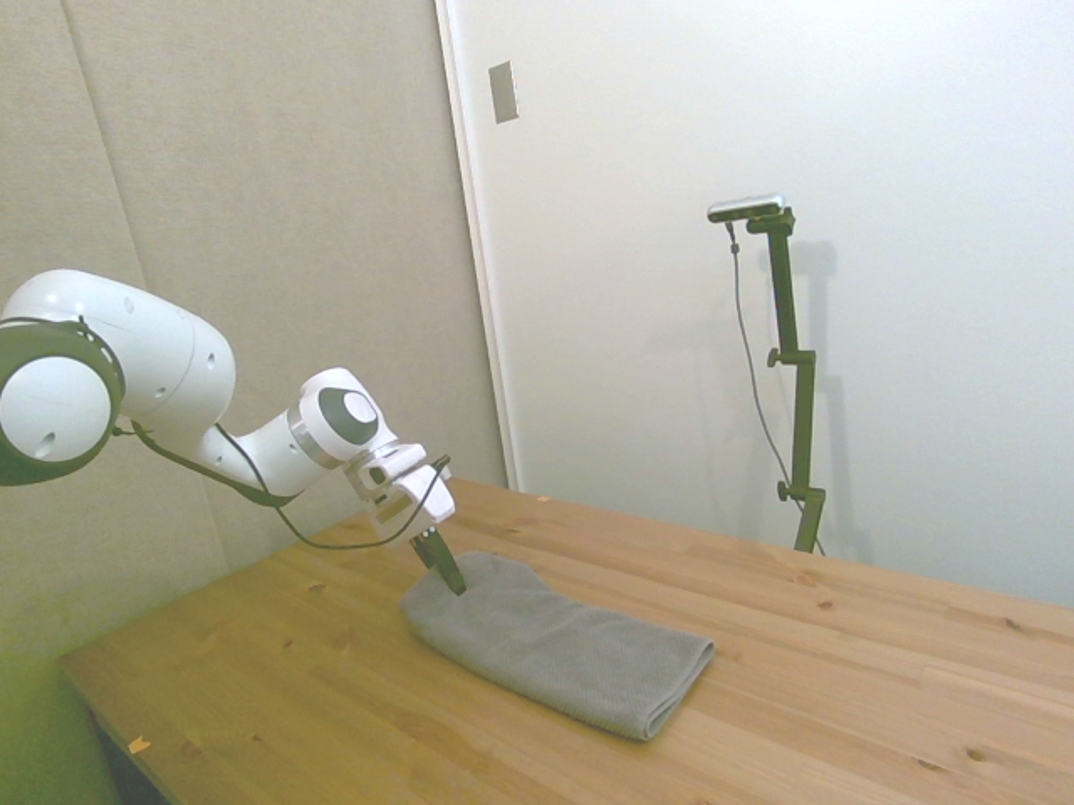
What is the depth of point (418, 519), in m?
0.86
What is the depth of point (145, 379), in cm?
55.6
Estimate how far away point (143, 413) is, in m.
0.59
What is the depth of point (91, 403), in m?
0.45
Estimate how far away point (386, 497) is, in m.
0.89
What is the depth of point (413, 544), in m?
0.93
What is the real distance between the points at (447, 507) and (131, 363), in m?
0.40
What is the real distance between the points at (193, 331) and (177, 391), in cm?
5.7
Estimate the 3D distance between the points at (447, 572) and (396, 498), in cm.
12.0
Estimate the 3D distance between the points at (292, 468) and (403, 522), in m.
0.17
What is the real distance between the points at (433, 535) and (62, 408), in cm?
52.4
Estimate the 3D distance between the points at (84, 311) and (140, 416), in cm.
11.5
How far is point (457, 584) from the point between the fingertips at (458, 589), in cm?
1.8
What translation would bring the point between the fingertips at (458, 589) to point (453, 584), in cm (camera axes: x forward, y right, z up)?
-1.7, -0.5, 1.2
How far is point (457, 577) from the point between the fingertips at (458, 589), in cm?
2.3
